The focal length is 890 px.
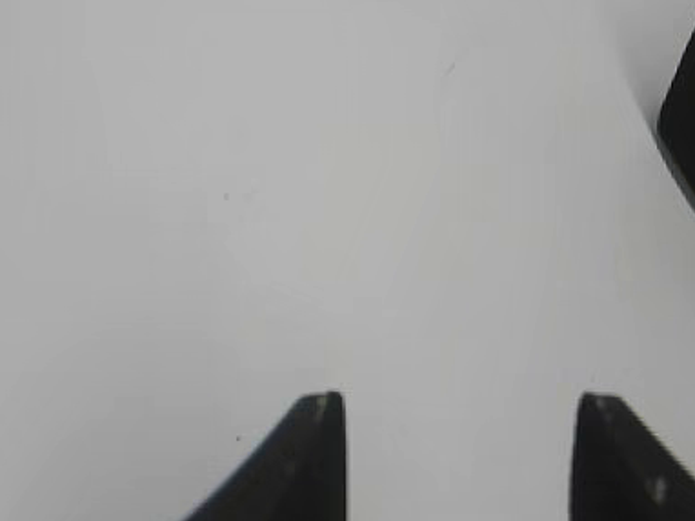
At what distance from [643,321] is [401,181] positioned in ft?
0.400

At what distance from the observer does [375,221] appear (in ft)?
1.253

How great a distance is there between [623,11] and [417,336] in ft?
0.825

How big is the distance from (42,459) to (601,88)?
0.300 metres

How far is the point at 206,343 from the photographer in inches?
13.56

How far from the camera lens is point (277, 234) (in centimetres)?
38.0

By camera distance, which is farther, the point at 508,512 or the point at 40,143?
the point at 40,143

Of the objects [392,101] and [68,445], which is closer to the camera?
[68,445]

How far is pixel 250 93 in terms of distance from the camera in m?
0.440

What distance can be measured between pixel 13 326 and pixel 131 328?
0.044m

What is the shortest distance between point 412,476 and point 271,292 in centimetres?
9.6

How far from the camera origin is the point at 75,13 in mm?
485

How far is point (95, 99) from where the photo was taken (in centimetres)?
44.2

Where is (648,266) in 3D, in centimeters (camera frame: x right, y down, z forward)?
(12.5, 0.3, 36.2)

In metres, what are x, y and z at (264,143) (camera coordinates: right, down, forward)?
(-0.038, -0.054, 0.417)

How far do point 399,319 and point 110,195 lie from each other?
14.2 centimetres

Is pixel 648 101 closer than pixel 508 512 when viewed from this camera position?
No

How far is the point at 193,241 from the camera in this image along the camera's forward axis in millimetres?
380

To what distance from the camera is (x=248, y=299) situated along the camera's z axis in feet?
1.172

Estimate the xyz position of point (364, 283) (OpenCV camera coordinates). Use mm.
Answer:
(7, 9, 360)

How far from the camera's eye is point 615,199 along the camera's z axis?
0.387 metres
